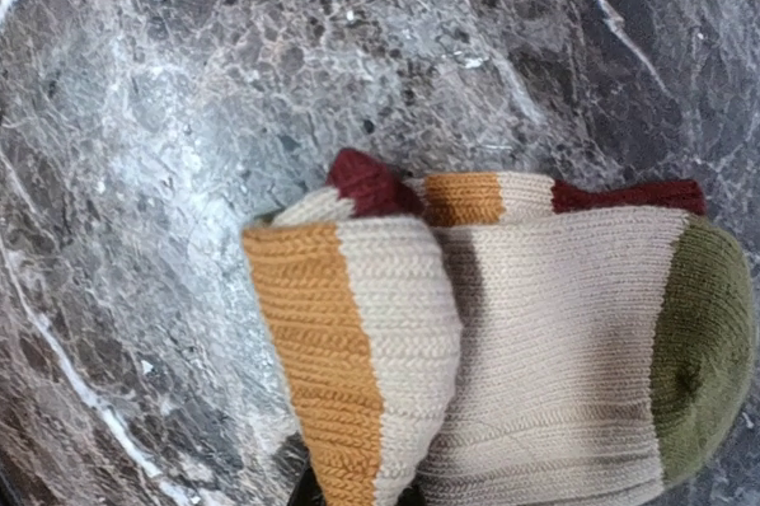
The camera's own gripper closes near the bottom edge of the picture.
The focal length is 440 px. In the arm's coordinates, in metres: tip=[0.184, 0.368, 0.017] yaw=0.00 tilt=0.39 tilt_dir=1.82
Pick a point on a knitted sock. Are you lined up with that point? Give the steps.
Knitted sock: at (610, 333)
Going straight down, the gripper lands at: (358, 470)
Error right in the picture: about 0.053 m
Error up in the picture: about 0.039 m
Picture right, in the arm's axes = (cos(yaw), sin(yaw)) = (cos(0.00), sin(0.00)) = (1.000, 0.000)
Picture up, in the arm's axes = (-sin(yaw), cos(yaw)) = (0.000, 1.000)
Move = error right * picture right + error up * picture up = 0.053 * (1.000, 0.000) + 0.039 * (0.000, 1.000) = (0.053, 0.039) m
Target = tip + move = (0.184, 0.368) + (0.053, 0.039) = (0.237, 0.407) m
Length of the move = sqrt(0.053^2 + 0.039^2) = 0.066 m
Lined up (within 0.02 m)? 0.066 >= 0.02, so no
